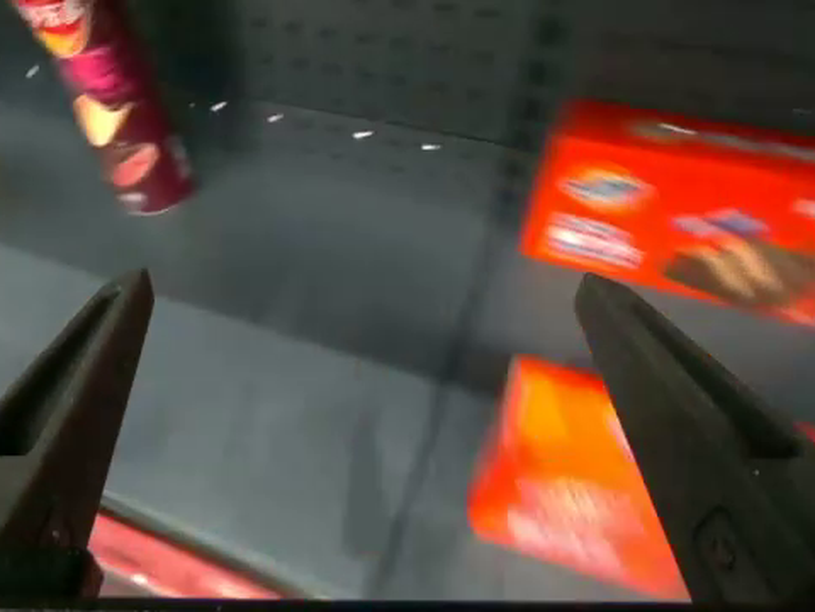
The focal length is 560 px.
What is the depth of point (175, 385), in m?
0.343
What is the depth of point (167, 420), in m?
0.331
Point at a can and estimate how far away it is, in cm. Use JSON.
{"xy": [80, 28], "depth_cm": 32.6}
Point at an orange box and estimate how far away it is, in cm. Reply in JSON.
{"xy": [702, 209], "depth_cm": 31.4}
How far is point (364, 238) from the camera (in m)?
0.393
